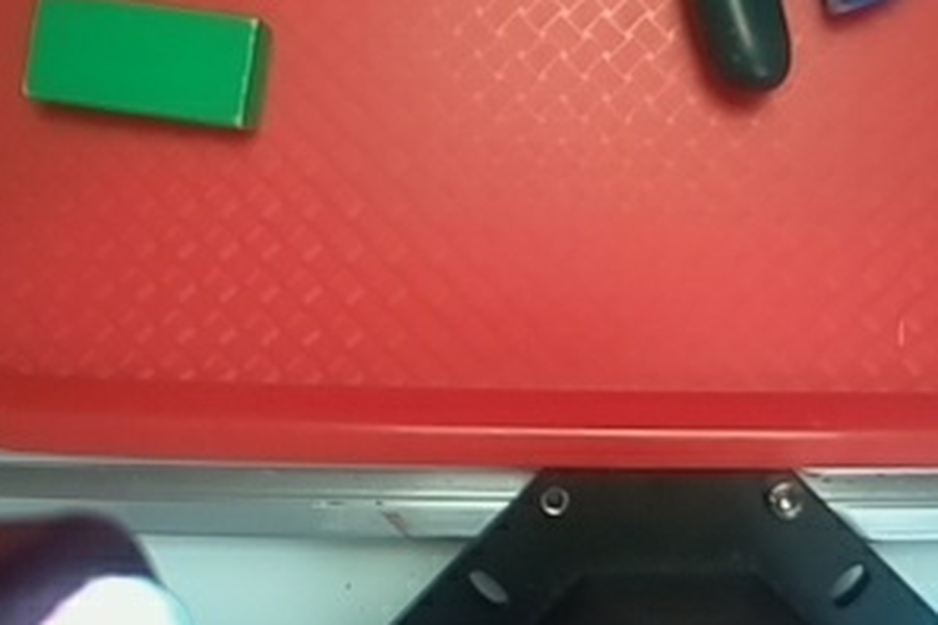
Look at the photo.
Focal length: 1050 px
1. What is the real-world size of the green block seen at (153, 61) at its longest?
I'd say 6 centimeters.
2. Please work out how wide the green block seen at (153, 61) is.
I'd say 3 centimeters.
